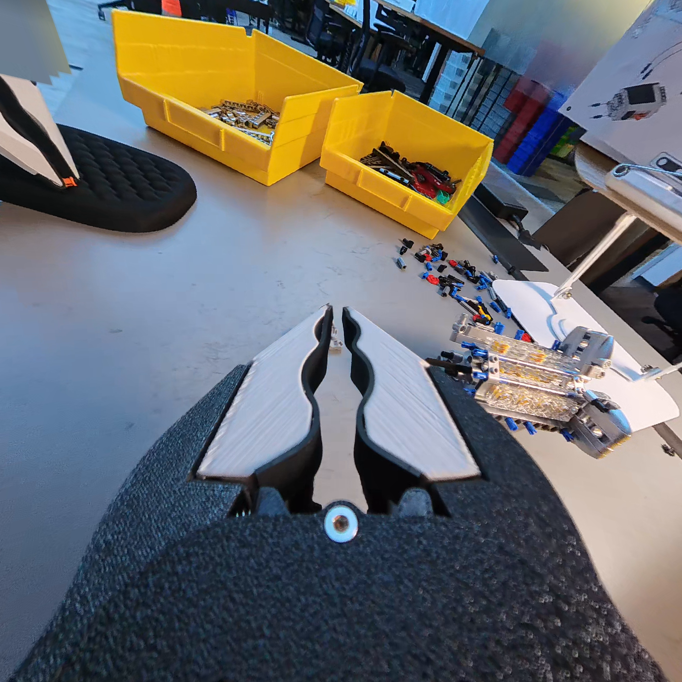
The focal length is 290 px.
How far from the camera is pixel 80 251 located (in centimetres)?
22.8

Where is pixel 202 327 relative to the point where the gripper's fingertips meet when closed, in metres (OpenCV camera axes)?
(-0.107, 0.004, 0.067)

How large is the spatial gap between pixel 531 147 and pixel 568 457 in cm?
531.2

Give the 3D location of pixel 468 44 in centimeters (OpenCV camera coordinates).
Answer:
(109.6, -255.3, 246.2)

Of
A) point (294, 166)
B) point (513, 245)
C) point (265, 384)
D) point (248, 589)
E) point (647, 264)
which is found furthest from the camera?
point (647, 264)

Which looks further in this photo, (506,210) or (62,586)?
(506,210)

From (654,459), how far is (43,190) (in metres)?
0.60

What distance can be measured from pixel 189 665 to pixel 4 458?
0.18m

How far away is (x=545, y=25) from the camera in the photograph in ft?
11.27

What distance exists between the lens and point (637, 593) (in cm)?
19.4

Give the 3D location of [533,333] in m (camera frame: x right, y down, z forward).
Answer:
(0.235, -0.010, 0.349)

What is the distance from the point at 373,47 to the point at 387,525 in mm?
3749

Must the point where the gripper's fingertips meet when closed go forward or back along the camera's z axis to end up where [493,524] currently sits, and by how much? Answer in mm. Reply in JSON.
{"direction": "back", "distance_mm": 97}

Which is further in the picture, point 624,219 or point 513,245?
point 513,245

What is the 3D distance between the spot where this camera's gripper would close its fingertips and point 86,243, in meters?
0.23

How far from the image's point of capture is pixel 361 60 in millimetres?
2361

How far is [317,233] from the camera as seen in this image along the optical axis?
0.35 meters

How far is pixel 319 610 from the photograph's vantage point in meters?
0.04

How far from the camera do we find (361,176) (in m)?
0.39

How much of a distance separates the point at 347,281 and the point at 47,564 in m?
0.28

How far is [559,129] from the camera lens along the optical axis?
12.393 feet

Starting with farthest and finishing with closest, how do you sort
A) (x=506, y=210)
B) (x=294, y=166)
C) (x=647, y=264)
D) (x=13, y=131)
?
(x=647, y=264), (x=506, y=210), (x=294, y=166), (x=13, y=131)

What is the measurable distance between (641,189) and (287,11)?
21.897 feet

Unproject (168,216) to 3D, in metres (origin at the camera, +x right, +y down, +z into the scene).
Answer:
(-0.164, -0.118, 0.272)

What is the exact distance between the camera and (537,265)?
49.8 cm

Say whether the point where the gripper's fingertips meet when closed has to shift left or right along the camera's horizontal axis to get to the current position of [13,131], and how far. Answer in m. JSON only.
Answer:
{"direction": "left", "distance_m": 0.237}

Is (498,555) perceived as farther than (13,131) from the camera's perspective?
No
